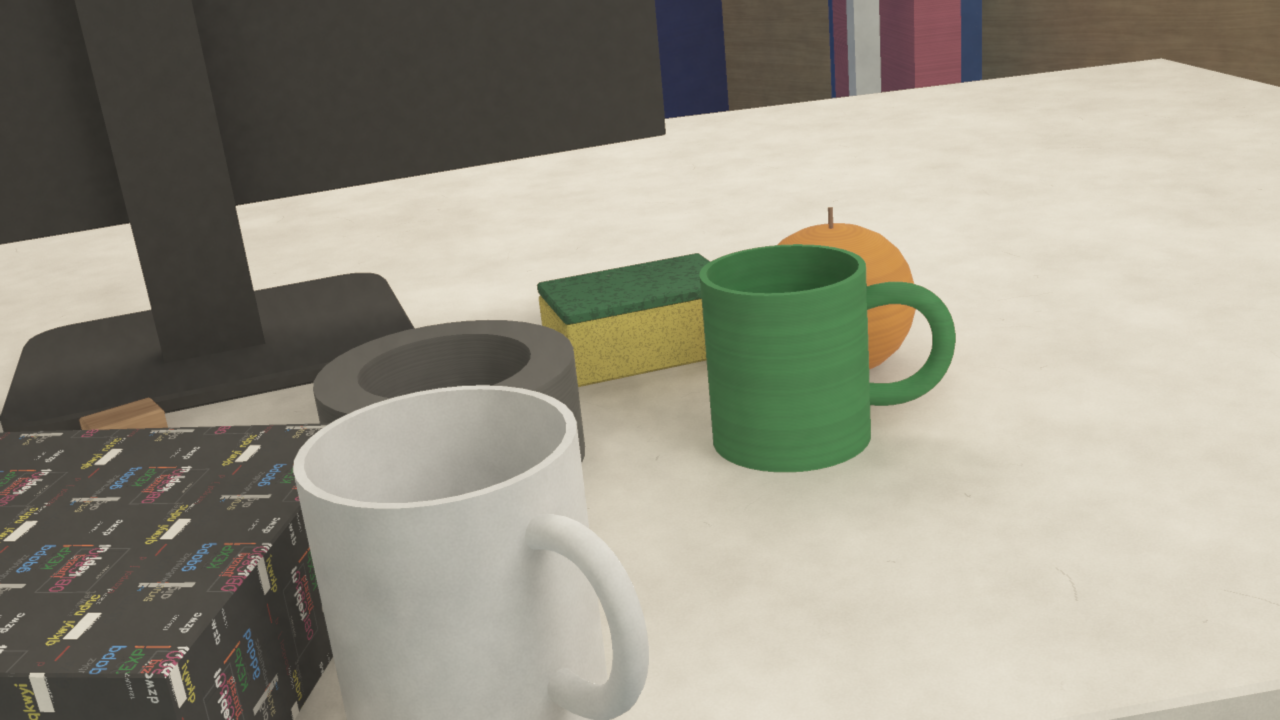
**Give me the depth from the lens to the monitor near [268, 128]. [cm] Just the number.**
70.9

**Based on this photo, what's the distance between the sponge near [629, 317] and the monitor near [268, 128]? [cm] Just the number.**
24.1

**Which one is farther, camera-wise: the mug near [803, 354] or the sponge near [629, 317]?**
sponge

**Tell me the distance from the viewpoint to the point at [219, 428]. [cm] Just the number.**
48.1

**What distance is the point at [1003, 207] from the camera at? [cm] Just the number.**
87.3

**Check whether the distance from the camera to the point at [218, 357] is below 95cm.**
yes

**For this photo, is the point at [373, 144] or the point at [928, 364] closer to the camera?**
point at [928, 364]

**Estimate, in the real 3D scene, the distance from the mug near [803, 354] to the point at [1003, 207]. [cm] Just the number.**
41.8

